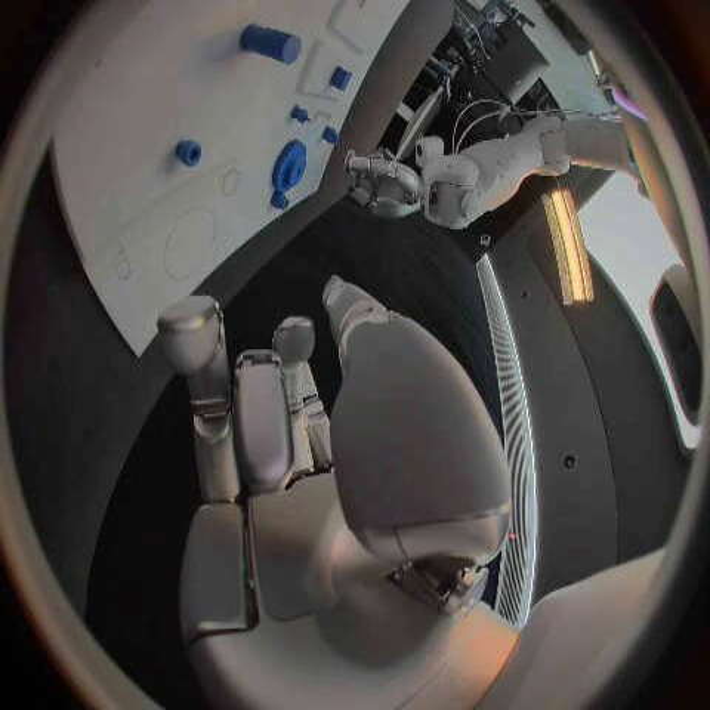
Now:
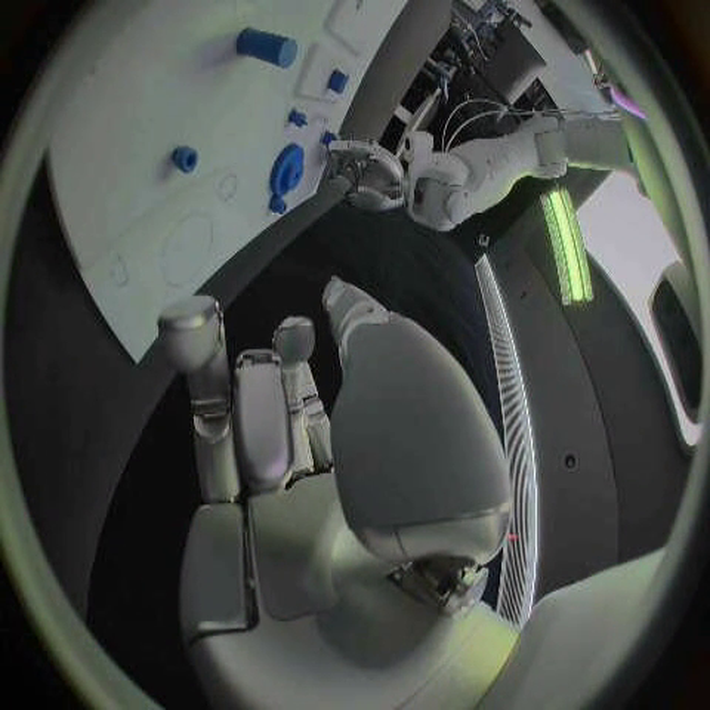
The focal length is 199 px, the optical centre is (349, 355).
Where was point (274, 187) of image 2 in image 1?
[276, 183]
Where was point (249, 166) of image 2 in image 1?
[251, 162]
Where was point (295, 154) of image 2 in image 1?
[296, 151]
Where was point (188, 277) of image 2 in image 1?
[190, 272]
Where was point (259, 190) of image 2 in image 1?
[261, 185]
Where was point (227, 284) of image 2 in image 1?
[227, 282]
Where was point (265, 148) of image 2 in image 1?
[268, 144]
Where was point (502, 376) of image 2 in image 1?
[502, 375]
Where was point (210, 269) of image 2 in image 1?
[212, 265]
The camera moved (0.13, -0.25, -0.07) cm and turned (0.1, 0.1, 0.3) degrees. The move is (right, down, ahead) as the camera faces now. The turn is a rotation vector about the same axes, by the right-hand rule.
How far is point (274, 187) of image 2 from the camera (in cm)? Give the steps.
Match in image 1: (276, 183)
Lens distortion: too large to triangulate
Depth: about 20.8 cm
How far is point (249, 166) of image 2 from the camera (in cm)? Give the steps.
Match in image 1: (251, 162)
Lens distortion: too large to triangulate
Depth: about 15.5 cm
